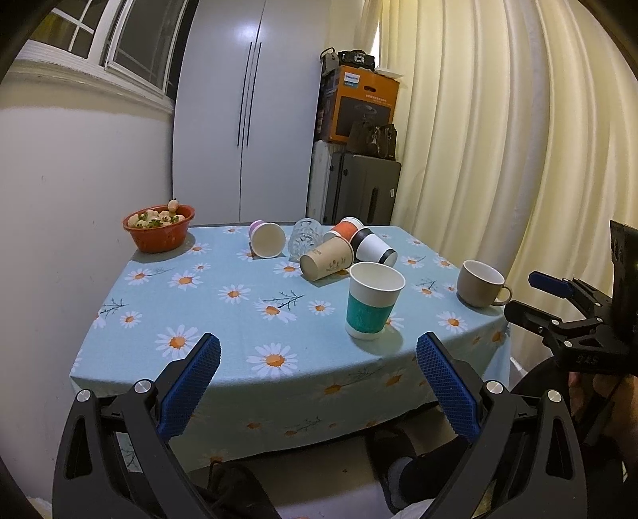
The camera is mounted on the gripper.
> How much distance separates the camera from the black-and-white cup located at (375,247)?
About 50.5 centimetres
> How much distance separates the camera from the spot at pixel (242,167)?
About 157.5 centimetres
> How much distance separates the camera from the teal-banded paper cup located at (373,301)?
About 29.4 centimetres
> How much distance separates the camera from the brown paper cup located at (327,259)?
About 44.2 centimetres
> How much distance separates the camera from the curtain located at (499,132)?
About 73.6 centimetres
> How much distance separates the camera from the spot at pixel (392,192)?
About 144.7 centimetres
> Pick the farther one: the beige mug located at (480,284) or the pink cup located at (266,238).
The pink cup
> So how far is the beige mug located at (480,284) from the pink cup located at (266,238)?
About 44.0 centimetres
